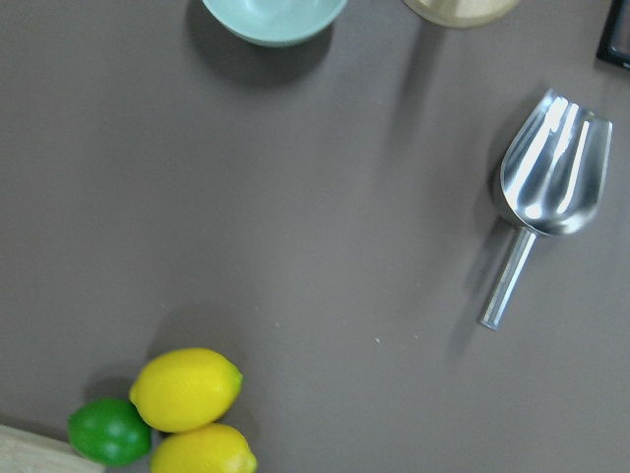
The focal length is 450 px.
Length of the straight line joining the spot at pixel 263,179 and the spot at pixel 476,147 in millimeters?

186 millimeters

what is distance between the spot at pixel 612,435 and the spot at pixel 516,423
(in millimeters)

87 millimeters

Find the depth of the spot at pixel 171,16. (in millimeters)

371 millimeters

Say the depth of the spot at pixel 303,140. (in millimeters)

379 millimeters

What's the z-distance of the spot at pixel 516,423 from the camera in millimeters?

391 millimeters

depth from camera for the spot at pixel 263,179
(in millimeters)

378 millimeters

